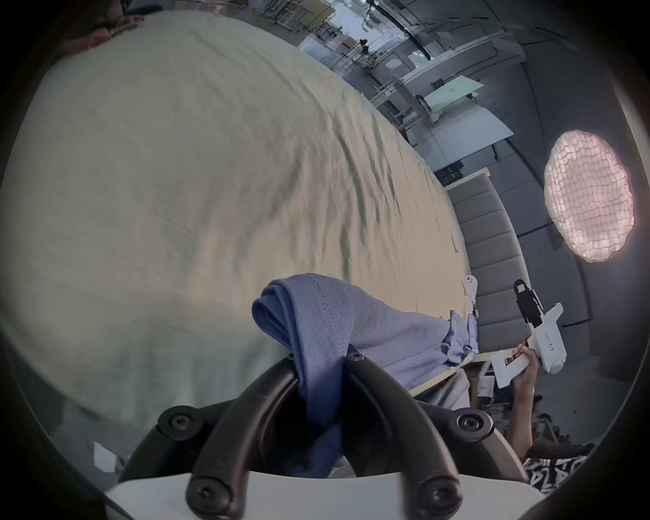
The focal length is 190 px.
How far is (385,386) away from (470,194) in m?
1.49

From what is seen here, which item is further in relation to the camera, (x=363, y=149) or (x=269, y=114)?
(x=363, y=149)

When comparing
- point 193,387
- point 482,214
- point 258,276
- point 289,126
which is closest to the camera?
point 193,387

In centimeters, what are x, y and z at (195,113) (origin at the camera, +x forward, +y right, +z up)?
(16.0, -16.5, 18.7)

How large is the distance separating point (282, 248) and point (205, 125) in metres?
0.19

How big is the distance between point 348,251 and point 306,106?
13.03 inches

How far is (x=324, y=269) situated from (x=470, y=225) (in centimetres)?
126.4

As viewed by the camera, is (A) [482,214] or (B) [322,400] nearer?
(B) [322,400]

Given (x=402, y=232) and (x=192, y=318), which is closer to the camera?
(x=192, y=318)

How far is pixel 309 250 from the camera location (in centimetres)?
20.6

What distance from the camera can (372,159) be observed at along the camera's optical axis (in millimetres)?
406

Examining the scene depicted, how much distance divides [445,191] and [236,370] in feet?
4.40

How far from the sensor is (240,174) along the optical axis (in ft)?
0.59

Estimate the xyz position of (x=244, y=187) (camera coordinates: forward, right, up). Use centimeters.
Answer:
(17.8, -8.3, 7.6)

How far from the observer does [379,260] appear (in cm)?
28.3

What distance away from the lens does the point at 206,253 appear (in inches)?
5.45

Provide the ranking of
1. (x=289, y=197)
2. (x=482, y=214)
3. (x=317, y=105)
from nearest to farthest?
(x=289, y=197) → (x=317, y=105) → (x=482, y=214)

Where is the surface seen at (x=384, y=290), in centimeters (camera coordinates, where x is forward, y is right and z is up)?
(27.3, 8.6, -4.3)

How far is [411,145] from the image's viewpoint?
3228 mm

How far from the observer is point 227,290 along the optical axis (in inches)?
5.62

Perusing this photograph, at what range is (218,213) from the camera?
0.505 ft

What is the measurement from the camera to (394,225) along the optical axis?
0.35 meters

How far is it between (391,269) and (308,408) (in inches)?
10.18
